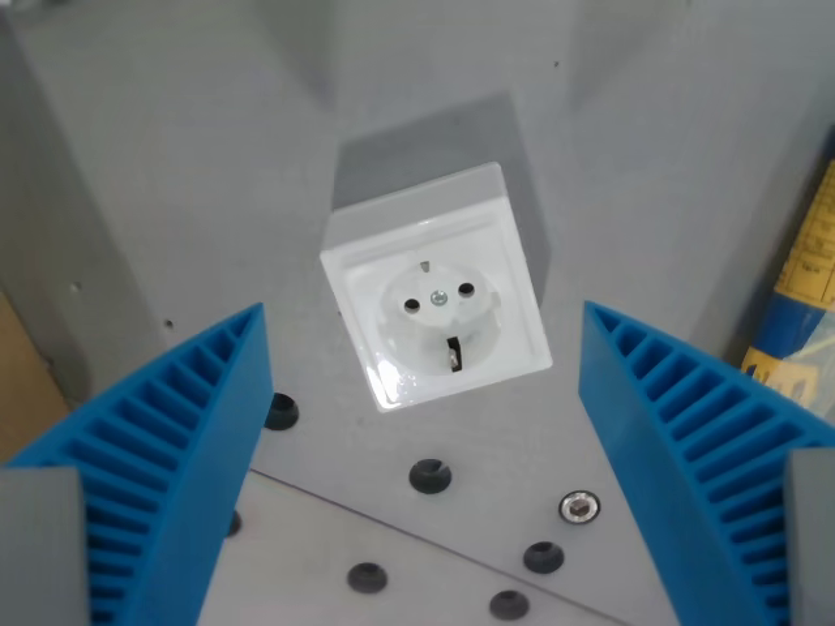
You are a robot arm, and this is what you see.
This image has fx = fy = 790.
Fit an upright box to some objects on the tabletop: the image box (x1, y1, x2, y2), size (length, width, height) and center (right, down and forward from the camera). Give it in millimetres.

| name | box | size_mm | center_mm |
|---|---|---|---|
| white power socket | [321, 163, 552, 411] | [61, 61, 48] | [7, -11, 272] |

